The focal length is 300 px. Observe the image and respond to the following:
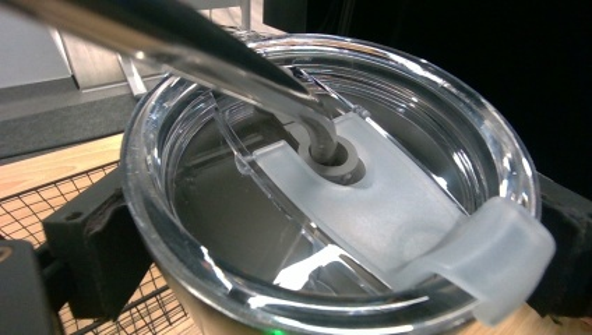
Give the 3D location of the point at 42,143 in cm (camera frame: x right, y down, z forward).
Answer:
(-103.2, -10.1, 122.3)

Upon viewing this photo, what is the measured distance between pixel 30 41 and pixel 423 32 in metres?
1.681

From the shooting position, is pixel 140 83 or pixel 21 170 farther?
pixel 140 83

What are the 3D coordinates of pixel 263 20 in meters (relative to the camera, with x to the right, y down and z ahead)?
(-0.222, -0.991, 2.026)

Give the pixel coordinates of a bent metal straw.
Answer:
[210, 59]

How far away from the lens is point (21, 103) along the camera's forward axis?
1.367 metres

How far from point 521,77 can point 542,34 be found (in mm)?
119

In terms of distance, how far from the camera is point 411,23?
1.252 m

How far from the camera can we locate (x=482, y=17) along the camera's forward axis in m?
0.971

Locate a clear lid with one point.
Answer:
(363,119)

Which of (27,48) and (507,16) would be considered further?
(27,48)

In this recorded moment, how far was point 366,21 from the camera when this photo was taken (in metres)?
1.451

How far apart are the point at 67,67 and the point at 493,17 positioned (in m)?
1.804

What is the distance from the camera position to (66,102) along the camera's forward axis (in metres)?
1.406

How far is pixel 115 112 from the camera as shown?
1.397 m

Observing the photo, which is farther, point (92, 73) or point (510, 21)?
point (92, 73)

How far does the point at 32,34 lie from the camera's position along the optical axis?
131.4cm

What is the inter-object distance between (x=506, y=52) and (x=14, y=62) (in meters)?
1.932

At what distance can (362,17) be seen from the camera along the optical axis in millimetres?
1457
